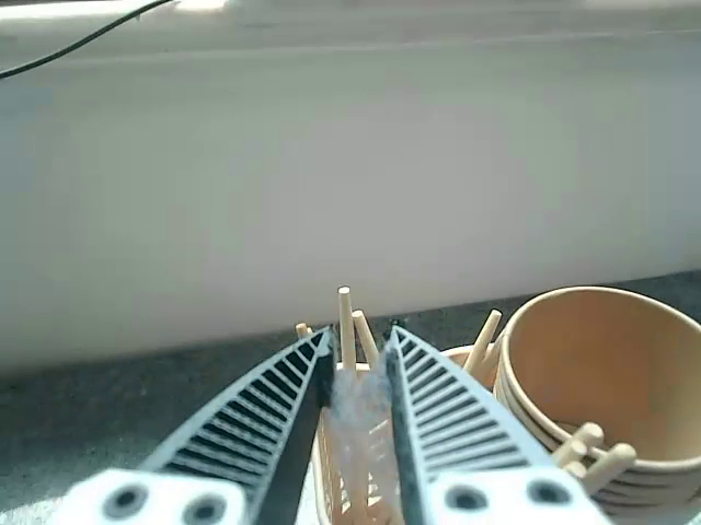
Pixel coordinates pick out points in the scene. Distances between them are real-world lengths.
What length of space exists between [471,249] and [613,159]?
12.2 cm

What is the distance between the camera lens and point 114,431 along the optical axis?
1.158 feet

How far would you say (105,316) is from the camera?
375 millimetres

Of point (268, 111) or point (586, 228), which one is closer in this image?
point (268, 111)

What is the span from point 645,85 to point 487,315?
21.2 centimetres

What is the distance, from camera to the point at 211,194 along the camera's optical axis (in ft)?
1.052

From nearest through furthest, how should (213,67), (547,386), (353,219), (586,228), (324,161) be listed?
(547,386) < (213,67) < (324,161) < (353,219) < (586,228)

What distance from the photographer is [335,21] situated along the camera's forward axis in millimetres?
242

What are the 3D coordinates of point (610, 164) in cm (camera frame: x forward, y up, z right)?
(36.9, 7.2, 19.4)

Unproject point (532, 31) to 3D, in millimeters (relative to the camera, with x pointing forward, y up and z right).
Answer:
(275, 128, 101)

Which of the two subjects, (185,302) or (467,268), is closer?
(185,302)

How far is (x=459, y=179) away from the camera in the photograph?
13.97 inches

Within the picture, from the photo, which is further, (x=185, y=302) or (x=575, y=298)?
(x=185, y=302)

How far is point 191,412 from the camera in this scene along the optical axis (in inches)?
14.37

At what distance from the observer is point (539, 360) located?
0.210 metres

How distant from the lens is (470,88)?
30.1 cm

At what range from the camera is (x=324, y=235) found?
366 millimetres

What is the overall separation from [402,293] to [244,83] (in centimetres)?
22.7

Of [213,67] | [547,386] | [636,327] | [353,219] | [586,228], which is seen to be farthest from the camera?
[586,228]

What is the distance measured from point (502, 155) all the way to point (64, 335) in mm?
351

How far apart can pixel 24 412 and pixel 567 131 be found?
1.439 feet

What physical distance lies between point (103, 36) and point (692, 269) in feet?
1.727

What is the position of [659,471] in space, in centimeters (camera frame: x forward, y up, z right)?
(15.2, -6.5, 9.6)
